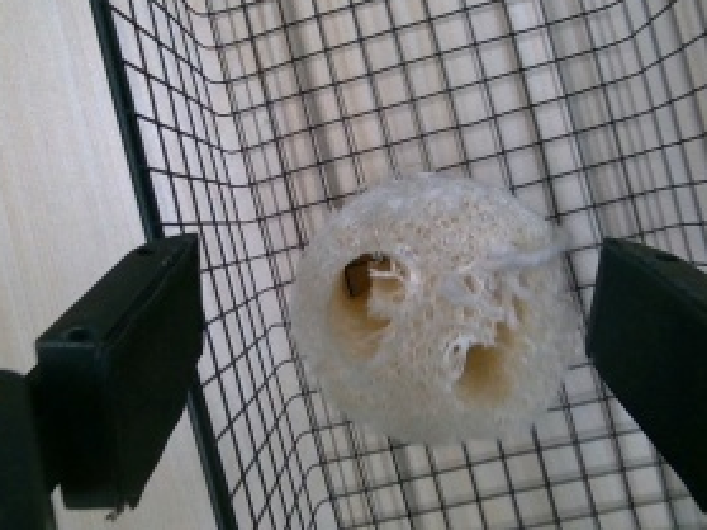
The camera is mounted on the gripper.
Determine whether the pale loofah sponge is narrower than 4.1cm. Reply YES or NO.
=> NO
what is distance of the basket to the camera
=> Approx. 19.3cm
